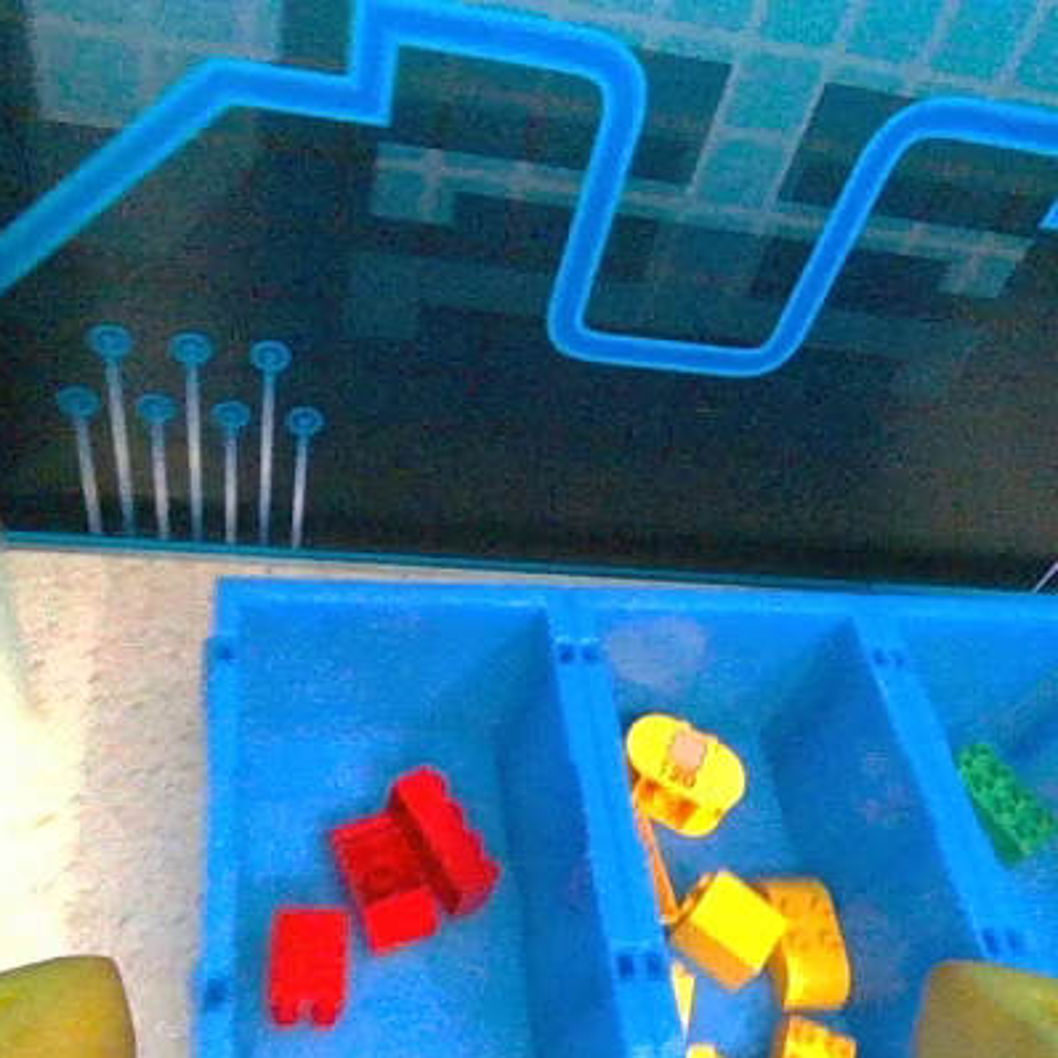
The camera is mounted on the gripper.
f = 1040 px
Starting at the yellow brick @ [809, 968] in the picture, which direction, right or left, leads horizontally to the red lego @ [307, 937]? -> left
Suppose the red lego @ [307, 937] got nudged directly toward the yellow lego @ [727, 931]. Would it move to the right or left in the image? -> right
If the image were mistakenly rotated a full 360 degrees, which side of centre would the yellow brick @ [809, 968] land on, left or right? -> right
